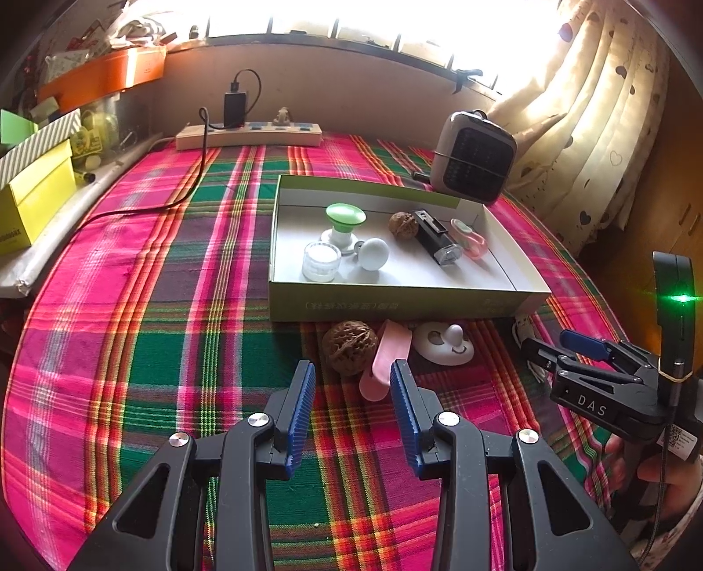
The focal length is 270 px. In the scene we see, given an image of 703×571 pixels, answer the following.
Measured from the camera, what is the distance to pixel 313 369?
0.370ft

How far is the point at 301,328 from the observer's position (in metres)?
0.17

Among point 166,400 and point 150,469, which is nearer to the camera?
point 150,469

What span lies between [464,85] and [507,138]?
34.4 cm

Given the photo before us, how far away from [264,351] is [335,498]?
0.304 feet

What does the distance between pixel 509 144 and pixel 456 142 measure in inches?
3.19

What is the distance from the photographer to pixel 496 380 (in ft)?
0.56

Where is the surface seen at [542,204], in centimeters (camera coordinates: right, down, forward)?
(58.5, -29.0, 64.0)

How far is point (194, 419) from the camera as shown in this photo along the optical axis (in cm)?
11.7

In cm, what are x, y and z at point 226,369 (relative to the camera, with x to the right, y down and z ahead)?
(-7.2, 4.1, 14.1)

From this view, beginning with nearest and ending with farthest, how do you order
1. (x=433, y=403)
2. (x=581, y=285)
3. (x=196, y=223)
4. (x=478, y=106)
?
(x=433, y=403)
(x=196, y=223)
(x=581, y=285)
(x=478, y=106)

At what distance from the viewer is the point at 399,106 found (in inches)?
19.53

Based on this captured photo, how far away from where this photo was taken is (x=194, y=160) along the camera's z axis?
0.31 m

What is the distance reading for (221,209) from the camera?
9.33 inches

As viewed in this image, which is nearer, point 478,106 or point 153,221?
point 153,221

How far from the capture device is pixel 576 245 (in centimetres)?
71.2

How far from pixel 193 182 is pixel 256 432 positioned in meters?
0.31

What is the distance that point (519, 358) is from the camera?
0.627 ft

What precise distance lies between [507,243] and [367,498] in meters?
0.27

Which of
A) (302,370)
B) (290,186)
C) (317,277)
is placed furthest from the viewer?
(290,186)

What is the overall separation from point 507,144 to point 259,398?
1.348 ft

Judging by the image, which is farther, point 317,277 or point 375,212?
point 375,212

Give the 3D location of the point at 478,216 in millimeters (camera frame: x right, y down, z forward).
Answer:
(158, -101, 299)
